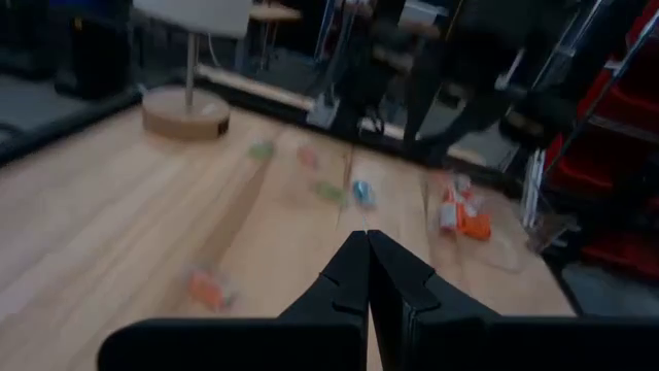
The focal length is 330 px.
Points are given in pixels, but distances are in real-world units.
The Euclidean distance from the spot at (41, 349) to the spot at (119, 288) measures 6.6 centimeters.
Measured in 3D, the distance from the spot at (446, 272) to the spot at (40, 169) is 51.5 centimeters.
Depth comparison of the spot at (119, 288) and the spot at (594, 127): the farther is the spot at (594, 127).
The spot at (419, 119) appears at a camera distance of 29.3 centimeters.
